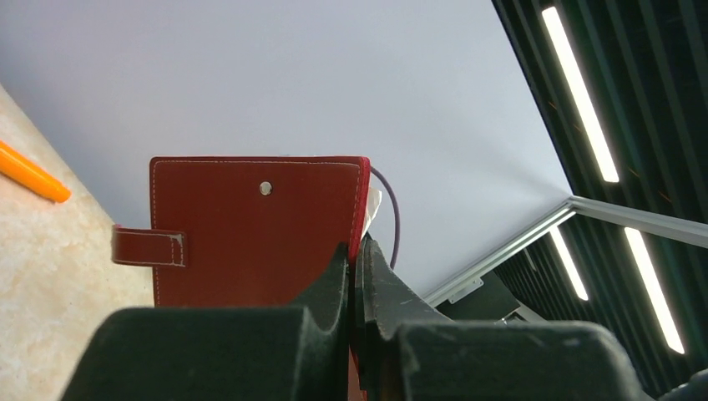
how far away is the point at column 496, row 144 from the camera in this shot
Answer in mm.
876

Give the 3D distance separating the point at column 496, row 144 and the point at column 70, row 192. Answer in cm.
86.3

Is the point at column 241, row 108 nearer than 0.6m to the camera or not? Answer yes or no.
no

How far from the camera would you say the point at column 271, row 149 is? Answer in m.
0.777

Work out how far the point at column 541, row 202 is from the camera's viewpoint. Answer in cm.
94.0

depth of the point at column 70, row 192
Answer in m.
0.577

